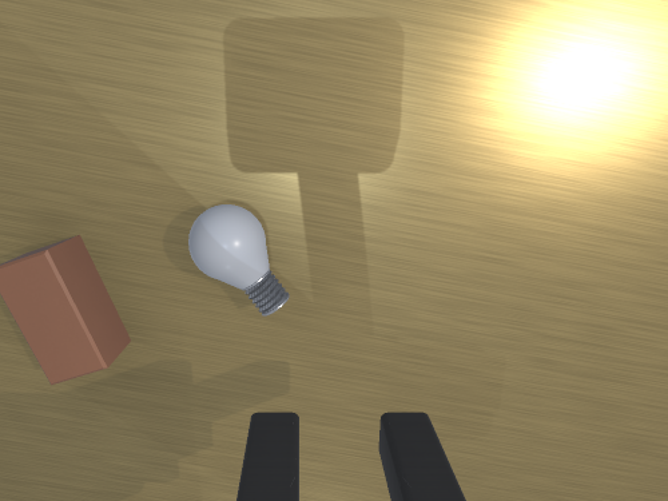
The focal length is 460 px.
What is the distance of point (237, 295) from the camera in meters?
0.166

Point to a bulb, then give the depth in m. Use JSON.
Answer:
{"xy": [237, 254], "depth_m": 0.138}

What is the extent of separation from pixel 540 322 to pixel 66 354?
0.167 meters

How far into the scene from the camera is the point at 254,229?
14.2cm

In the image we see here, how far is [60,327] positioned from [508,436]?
0.171m

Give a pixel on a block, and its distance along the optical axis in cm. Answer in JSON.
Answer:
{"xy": [62, 309], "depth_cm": 14.1}

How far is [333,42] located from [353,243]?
2.56 inches

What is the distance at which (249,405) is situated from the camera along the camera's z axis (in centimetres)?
17.8

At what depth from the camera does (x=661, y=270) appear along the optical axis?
0.171 m

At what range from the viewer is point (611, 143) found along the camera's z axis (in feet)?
0.522

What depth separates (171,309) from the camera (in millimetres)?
167

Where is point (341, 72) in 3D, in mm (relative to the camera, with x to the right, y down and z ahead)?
(2, -56, 149)

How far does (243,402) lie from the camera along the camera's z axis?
17.8 centimetres

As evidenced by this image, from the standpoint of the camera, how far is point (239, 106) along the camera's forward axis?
15.0 centimetres

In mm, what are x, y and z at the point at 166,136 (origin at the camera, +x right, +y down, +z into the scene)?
(-56, -38, 151)
